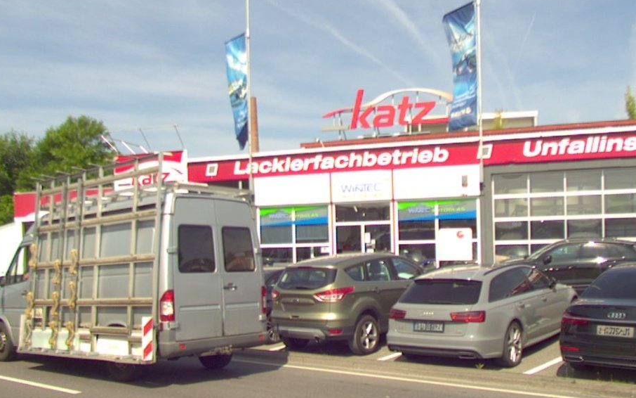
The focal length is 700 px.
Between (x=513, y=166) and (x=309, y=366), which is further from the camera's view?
(x=513, y=166)

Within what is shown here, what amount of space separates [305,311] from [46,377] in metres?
3.91

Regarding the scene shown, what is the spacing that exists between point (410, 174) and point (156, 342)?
14.6 m

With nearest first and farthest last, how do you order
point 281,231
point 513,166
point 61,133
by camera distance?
1. point 281,231
2. point 513,166
3. point 61,133

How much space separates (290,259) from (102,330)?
9.21 feet

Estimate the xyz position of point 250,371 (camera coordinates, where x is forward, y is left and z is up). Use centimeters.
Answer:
(997, 97, -243)

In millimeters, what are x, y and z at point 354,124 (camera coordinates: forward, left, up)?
(29155, -1515, 2924)

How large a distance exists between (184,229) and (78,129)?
144 ft

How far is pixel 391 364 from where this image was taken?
10.5 metres

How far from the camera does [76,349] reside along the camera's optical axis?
9717 millimetres

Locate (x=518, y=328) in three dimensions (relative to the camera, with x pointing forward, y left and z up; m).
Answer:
(10.54, -3.03, -1.89)

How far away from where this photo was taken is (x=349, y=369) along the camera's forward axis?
10479mm

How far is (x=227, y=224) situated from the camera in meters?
8.41

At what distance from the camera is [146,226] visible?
931 cm

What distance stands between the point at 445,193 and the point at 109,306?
572 inches

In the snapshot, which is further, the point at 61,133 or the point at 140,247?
the point at 61,133

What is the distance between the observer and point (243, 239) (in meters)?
10.4

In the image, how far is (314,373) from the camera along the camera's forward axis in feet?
33.7

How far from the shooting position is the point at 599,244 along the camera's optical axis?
19.0m

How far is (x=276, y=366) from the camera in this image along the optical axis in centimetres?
1012

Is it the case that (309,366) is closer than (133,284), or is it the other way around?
(133,284)

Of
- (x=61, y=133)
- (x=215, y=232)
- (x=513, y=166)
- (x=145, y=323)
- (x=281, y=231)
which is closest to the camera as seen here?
(x=215, y=232)

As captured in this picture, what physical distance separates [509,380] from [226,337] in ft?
12.2
